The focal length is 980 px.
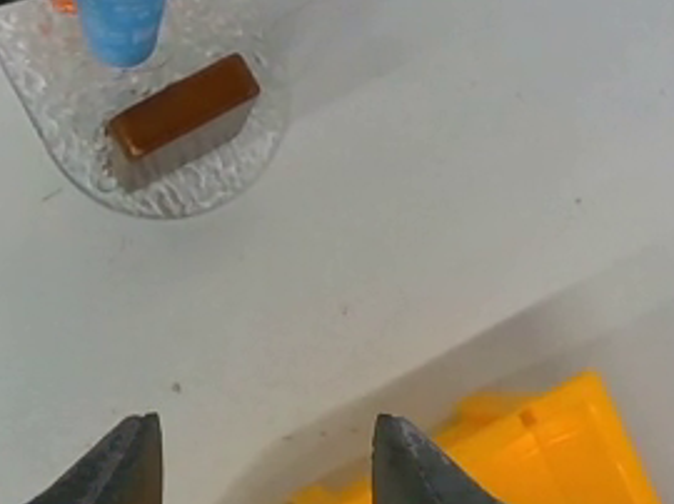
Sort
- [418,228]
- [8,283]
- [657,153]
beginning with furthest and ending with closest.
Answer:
[657,153]
[418,228]
[8,283]

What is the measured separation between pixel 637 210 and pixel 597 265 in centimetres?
3.5

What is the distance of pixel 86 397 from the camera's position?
0.43 metres

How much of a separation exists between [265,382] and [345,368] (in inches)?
1.51

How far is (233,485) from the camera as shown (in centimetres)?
44.1

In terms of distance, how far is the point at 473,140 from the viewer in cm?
48.5

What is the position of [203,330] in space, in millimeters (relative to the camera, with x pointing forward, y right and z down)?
(447, -62, 37)

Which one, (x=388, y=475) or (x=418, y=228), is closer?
(x=388, y=475)

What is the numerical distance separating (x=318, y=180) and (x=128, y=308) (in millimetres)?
107

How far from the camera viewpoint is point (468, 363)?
47.1cm

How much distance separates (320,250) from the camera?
1.517 feet

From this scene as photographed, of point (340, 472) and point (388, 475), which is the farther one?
point (340, 472)

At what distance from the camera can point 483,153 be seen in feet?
1.59

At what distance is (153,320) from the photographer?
0.44 meters

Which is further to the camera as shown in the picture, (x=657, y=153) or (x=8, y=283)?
(x=657, y=153)

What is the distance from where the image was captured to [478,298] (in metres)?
0.48

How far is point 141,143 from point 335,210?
4.86 inches

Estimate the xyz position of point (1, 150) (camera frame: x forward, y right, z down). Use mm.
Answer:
(436, -152, -46)

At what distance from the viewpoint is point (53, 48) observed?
44.3 centimetres

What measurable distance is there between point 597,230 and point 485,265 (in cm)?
6.1

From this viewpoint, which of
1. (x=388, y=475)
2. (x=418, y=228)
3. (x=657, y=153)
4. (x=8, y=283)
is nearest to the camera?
(x=388, y=475)

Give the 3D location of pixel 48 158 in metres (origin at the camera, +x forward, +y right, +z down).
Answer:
(0.441, -0.131, -0.042)

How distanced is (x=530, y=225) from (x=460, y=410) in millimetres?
97
